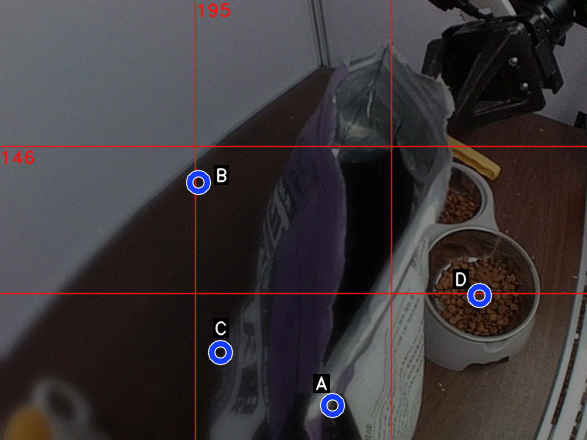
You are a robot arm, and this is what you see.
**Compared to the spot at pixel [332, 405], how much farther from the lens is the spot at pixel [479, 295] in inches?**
10.0 inches behind.

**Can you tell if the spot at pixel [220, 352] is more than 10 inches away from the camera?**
Yes.

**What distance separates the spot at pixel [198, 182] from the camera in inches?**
It's roughly 25.2 inches from the lens.

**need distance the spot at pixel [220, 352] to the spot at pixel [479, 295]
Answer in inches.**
Straight line: 12.2 inches.

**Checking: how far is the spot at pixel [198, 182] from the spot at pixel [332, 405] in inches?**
Just about 23.7 inches.

